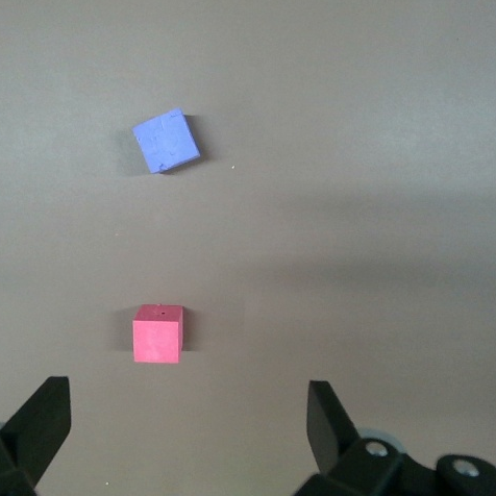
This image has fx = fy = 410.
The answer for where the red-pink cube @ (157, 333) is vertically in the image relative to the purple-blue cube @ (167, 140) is down.
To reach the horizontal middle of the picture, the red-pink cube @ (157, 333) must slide right.
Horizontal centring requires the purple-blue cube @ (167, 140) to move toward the right.
